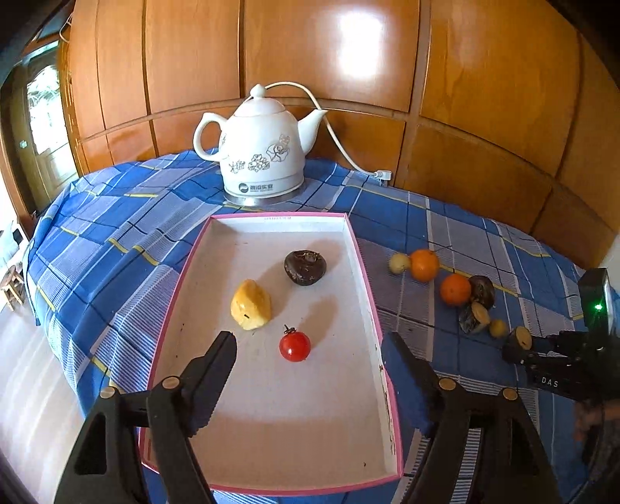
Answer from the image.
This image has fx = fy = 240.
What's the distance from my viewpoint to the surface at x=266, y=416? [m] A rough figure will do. 0.16 metres, roughly.
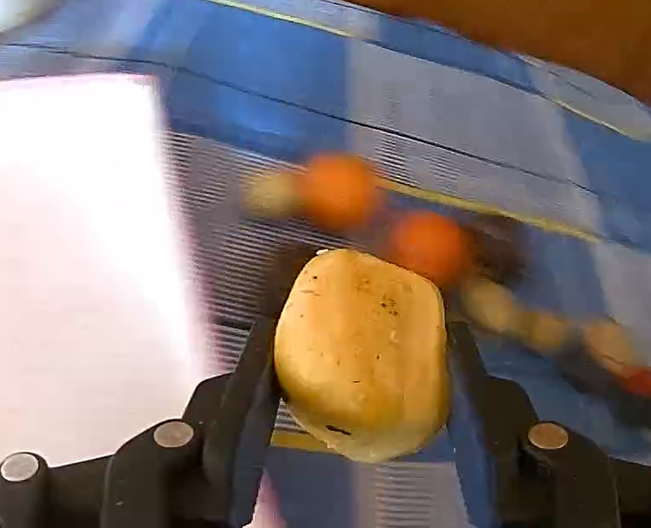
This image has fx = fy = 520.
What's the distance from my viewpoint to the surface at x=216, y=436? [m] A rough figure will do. 0.08 metres, roughly.
